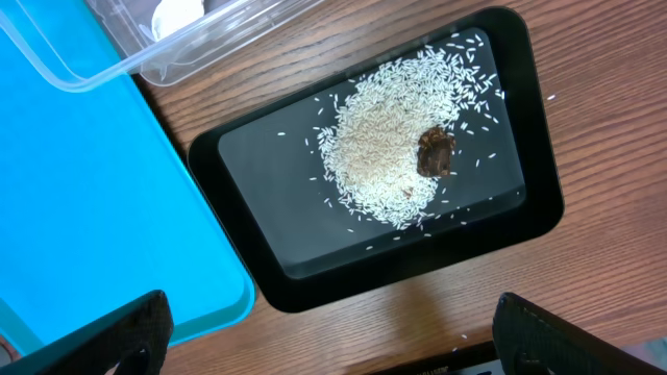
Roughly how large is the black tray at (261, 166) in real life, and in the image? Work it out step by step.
True size ≈ 28.4 cm
Opposite edges: (232, 242), (543, 108)
Apparent size = sqrt((543 - 232)^2 + (242 - 108)^2) = 339 px
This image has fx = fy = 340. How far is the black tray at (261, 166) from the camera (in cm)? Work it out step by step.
Depth = focal length * true size / apparent size = 340 * 28.4 / 339 = 28.5 cm
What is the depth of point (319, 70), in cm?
28.4
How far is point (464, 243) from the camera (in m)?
0.318
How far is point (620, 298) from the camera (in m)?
0.349
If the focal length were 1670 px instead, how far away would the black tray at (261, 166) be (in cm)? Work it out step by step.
Depth = focal length * true size / apparent size = 1670 * 28.4 / 339 = 139.9 cm
